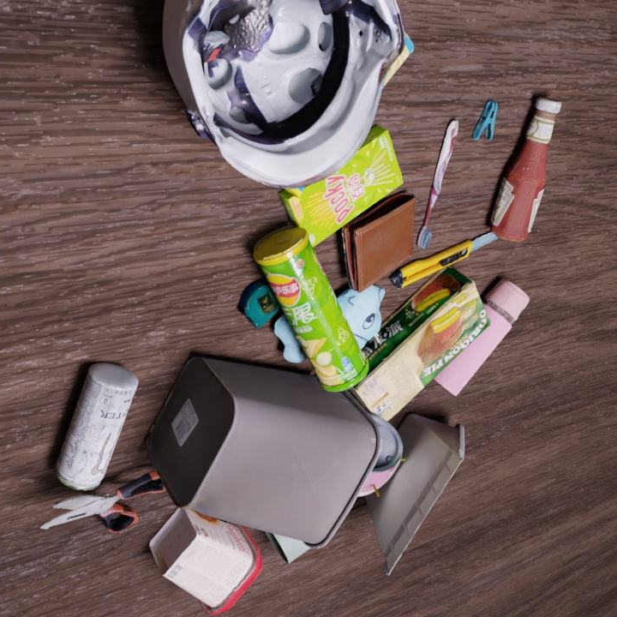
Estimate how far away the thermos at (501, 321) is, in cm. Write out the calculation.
Edges: (516, 285), (445, 389)
Actual size across the view ~ 20.4 cm
Size in pixels = sqrt((516 - 445)**2 + (389 - 285)**2) = 126 px
Focal length ~ 790 px
Distance from the camera = focal length * actual size / size in pixels = 790 * 20.4 / 126 = 127.9 cm
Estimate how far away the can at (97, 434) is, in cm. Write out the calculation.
Edges: (117, 364), (74, 490)
Actual size across the view ~ 15.5 cm
Size in pixels = sqrt((117 - 74)**2 + (490 - 364)**2) = 133 px
Distance from the camera = focal length * actual size / size in pixels = 790 * 15.5 / 133 = 92.1 cm
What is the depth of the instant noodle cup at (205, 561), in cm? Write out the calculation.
Edges: (166, 521), (247, 588)
Actual size across the view ~ 14.9 cm
Size in pixels = sqrt((247 - 166)**2 + (588 - 521)**2) = 105 px
Distance from the camera = focal length * actual size / size in pixels = 790 * 14.9 / 105 = 112.1 cm
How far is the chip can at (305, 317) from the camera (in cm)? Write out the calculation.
Edges: (272, 231), (351, 387)
Actual size across the view ~ 21.9 cm
Size in pixels = sqrt((351 - 272)**2 + (387 - 231)**2) = 175 px
Distance from the camera = focal length * actual size / size in pixels = 790 * 21.9 / 175 = 98.9 cm
